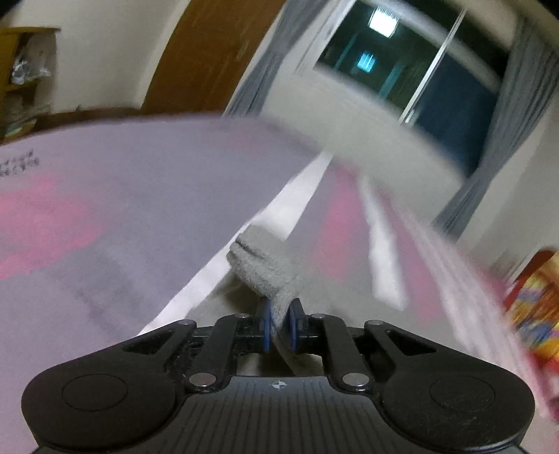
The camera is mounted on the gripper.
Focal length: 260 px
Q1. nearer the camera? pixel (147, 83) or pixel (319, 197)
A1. pixel (319, 197)

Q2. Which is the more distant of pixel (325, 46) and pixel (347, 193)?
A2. pixel (325, 46)

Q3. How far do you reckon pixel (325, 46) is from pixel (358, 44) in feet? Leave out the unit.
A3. 0.9

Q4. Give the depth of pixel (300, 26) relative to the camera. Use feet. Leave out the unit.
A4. 5.1

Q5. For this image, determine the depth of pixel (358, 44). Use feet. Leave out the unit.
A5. 5.5

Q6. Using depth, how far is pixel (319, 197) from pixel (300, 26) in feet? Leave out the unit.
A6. 6.0

